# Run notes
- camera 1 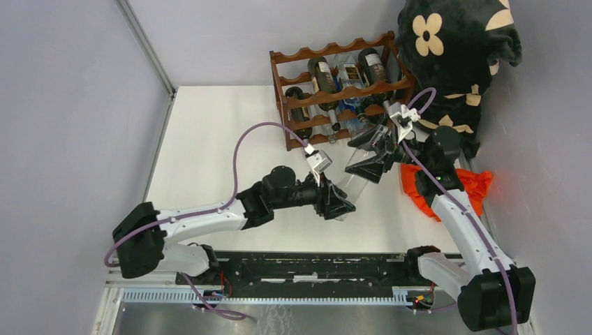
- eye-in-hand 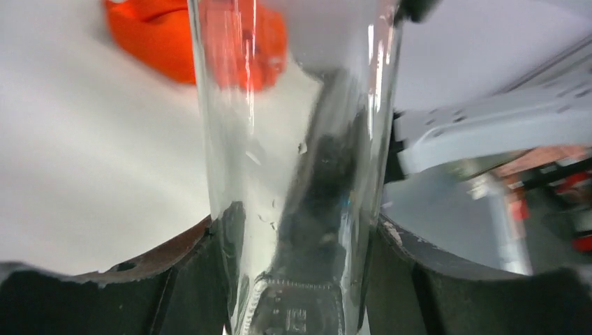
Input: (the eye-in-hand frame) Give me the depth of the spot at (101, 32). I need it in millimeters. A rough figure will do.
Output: 375 mm.
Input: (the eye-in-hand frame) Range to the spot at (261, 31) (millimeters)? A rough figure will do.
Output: 74 mm.
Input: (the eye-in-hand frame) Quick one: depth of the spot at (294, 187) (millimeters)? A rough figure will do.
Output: 91 mm.
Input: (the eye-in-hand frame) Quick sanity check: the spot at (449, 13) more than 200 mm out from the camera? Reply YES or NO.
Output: YES.
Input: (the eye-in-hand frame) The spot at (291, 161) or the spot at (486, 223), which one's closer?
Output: The spot at (291, 161).
